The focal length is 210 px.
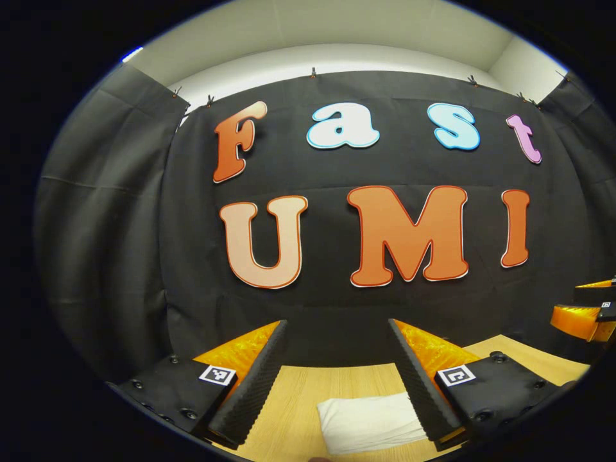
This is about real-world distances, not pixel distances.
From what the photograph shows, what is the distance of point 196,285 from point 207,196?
0.388 m

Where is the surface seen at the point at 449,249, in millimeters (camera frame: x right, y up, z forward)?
(381, -58, 452)

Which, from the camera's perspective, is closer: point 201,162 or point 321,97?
point 321,97

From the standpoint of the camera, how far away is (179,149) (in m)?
0.734

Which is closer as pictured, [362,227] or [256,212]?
[362,227]

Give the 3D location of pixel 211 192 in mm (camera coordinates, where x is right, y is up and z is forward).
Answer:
(-390, 170, 735)

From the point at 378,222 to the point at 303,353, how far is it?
58.6 centimetres

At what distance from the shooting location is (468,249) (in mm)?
444

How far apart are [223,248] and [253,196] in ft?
0.795

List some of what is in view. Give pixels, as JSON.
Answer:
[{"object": "wooden bench", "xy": [307, 391]}]

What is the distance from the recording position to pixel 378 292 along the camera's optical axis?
1.708ft

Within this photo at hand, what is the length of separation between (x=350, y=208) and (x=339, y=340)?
482mm

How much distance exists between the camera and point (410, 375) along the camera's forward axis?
0.072m

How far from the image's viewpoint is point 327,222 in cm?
56.9

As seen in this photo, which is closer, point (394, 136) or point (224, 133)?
point (394, 136)

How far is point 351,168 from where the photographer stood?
55.1cm

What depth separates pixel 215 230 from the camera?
2.361ft

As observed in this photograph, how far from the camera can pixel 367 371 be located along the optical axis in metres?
0.562
